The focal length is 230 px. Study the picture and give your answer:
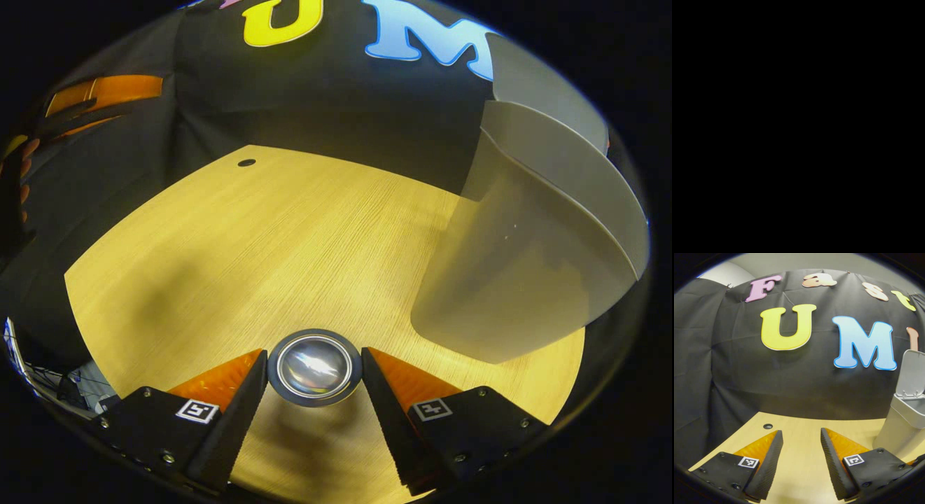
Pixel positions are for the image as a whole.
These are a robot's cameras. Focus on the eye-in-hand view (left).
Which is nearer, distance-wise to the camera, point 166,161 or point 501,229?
point 501,229

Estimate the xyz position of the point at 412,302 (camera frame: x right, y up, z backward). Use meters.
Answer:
(0.102, -0.074, -0.276)

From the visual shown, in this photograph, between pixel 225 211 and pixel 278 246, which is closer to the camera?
pixel 278 246

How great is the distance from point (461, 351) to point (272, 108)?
2.320 ft

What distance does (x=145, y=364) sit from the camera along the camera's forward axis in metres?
0.177

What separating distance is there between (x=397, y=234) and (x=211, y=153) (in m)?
0.623

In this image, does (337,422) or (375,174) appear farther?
(375,174)

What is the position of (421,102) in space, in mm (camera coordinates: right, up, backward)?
(189, 350, -338)

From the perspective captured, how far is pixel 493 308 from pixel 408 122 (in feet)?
1.445

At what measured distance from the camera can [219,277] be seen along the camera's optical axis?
0.284m

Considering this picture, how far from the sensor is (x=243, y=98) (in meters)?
0.430

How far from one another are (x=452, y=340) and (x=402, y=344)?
60mm

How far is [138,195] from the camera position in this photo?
0.620m

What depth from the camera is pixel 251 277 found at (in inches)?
11.35

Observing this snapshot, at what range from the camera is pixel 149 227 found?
1.142ft

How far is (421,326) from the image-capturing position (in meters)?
0.232

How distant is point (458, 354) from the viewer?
0.736 feet
